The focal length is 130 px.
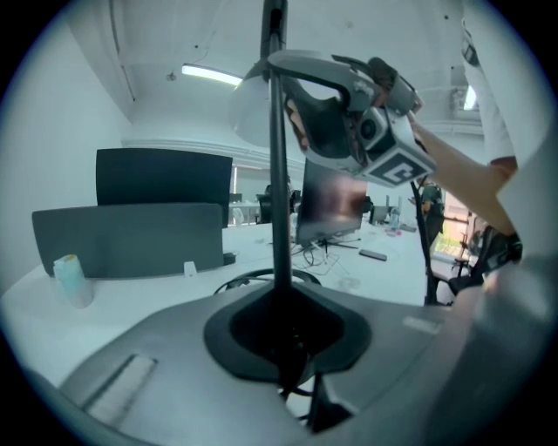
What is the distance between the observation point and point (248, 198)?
13.033ft

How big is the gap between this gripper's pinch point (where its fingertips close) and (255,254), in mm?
559

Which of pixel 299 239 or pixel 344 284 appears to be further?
pixel 299 239

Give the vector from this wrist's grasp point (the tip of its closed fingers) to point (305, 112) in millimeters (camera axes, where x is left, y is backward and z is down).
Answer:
(-20, -5, -167)

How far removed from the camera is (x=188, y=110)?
6.702 ft

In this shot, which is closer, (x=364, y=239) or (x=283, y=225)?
(x=283, y=225)

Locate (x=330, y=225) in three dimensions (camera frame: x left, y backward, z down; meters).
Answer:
(-0.252, -0.632, 0.026)

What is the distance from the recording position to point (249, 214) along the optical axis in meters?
3.489

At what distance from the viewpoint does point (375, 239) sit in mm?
952

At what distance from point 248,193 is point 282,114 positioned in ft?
13.271

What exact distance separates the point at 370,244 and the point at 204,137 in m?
3.452

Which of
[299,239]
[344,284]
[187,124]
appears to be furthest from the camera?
[187,124]

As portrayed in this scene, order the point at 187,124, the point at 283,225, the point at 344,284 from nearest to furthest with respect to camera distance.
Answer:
the point at 283,225, the point at 344,284, the point at 187,124

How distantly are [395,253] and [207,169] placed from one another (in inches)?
45.68

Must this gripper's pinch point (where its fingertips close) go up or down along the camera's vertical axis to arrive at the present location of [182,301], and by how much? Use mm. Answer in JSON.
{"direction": "down", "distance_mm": 176}

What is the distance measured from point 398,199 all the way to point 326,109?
10.272 feet

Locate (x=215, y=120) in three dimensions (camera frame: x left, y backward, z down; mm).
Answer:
(1470, -2433, -2298)

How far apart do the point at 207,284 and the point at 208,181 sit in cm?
44.8

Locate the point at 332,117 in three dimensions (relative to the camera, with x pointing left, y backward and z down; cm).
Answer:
(-5.7, -11.4, -11.0)

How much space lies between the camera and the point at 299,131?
0.417 ft

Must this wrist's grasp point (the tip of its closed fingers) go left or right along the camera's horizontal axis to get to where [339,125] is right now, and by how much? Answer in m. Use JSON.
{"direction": "right", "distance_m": 0.056}

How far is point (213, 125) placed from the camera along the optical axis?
2.430 metres

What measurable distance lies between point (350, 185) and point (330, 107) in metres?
0.661

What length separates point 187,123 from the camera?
83.42 inches

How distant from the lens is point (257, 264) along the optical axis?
0.550 meters

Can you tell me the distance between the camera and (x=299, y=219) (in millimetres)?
510

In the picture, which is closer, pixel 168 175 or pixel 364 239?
pixel 168 175
